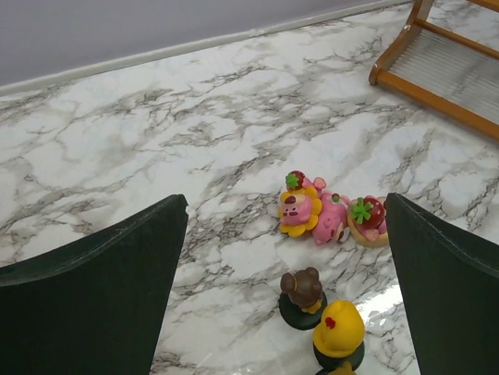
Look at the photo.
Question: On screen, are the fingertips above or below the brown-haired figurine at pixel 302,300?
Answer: above

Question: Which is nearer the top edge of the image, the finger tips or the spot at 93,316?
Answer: the finger tips

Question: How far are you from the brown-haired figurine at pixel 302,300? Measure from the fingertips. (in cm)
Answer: 19 centimetres

